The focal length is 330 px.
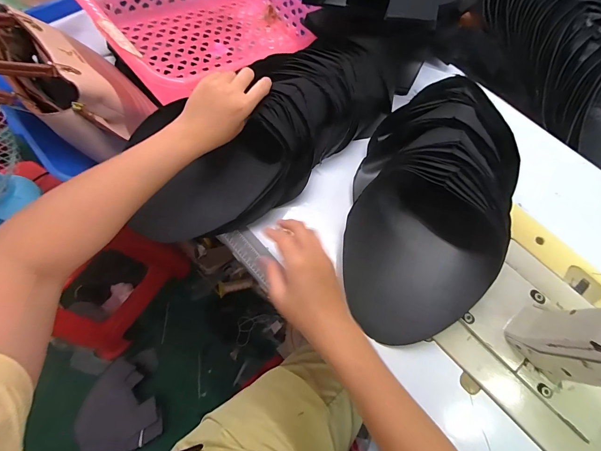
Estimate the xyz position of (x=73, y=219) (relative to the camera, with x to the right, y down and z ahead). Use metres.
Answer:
(-0.211, -0.005, 0.306)

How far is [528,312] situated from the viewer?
0.394 meters

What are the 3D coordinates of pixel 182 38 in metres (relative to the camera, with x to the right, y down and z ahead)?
(-0.232, -0.369, 0.637)

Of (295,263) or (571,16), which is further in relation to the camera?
(571,16)

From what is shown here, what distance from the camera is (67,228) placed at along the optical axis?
0.302 meters

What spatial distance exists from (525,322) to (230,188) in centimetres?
41.0

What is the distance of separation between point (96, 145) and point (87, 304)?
82.1cm

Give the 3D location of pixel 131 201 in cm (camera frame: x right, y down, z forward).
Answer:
(-18.5, -2.6, 35.9)

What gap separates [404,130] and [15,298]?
45.7cm

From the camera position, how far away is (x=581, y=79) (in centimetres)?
55.8

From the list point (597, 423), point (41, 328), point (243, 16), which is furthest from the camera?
point (243, 16)

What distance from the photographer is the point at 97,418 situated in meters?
0.985

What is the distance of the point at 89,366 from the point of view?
1083 mm

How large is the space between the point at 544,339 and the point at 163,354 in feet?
3.523

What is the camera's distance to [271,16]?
73.3 centimetres

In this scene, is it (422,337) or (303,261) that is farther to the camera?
(422,337)

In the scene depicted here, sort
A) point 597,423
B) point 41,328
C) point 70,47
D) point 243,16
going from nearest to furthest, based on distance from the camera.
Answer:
point 41,328 < point 597,423 < point 70,47 < point 243,16

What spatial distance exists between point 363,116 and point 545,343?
38.0 cm

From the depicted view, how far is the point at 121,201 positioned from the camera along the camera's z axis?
0.346 metres

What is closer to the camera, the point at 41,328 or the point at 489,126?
the point at 41,328

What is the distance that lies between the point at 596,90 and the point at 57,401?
5.076ft

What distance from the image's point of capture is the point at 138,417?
999 millimetres

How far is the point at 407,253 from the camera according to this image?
1.363ft
